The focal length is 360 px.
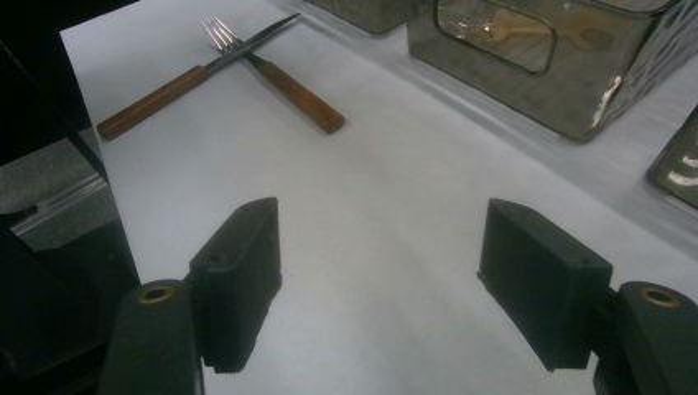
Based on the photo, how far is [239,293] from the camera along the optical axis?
67mm

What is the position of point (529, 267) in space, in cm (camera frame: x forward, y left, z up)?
(8.1, -4.1, -1.6)

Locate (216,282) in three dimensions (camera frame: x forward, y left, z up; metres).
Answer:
(0.064, 0.024, -0.015)

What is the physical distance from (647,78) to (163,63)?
0.373m

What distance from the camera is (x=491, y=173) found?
204mm

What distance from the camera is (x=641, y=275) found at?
0.158 m

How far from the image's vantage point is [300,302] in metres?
0.176

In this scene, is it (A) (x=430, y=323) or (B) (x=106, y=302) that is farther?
(B) (x=106, y=302)

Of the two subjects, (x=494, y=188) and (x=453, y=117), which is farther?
(x=453, y=117)

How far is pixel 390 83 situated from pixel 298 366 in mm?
201

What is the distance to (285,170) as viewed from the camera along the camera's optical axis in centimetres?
23.1

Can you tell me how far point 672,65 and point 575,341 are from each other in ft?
0.740

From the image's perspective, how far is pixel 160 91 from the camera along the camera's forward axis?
11.67 inches

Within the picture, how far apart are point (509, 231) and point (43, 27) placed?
4.520 ft

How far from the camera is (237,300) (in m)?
0.066

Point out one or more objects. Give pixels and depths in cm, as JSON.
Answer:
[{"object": "wooden-handled fork", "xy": [295, 91], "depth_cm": 26.6}]

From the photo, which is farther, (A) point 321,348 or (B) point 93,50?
(B) point 93,50

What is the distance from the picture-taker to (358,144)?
23.4 cm
